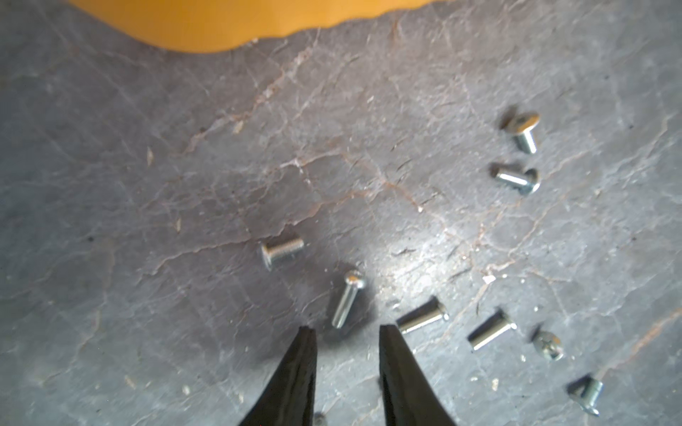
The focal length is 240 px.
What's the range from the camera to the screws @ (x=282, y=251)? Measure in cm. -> The screws @ (x=282, y=251) sits about 9.3 centimetres away.
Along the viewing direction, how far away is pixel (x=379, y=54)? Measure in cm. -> About 9.0 centimetres.
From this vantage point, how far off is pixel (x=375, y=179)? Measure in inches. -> I'd estimate 3.8 inches.
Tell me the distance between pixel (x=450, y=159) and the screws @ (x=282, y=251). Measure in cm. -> Roughly 7.7 centimetres in a straight line.
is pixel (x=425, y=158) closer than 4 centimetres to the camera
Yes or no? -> no
